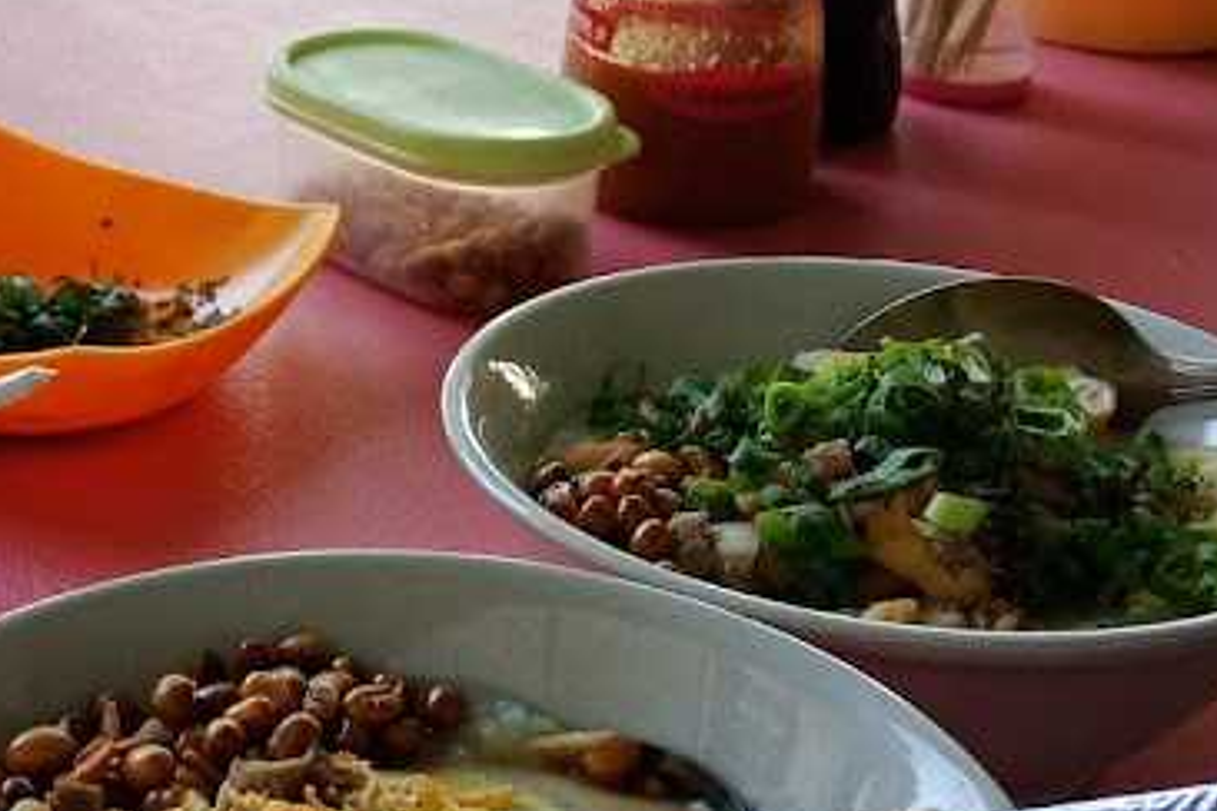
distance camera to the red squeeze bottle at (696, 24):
1.06 m
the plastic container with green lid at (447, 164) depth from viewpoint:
1.00 m
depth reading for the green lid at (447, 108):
1.02 m
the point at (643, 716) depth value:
0.78 m
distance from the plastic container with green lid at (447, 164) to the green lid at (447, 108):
0.03 m
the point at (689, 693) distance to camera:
0.78 m
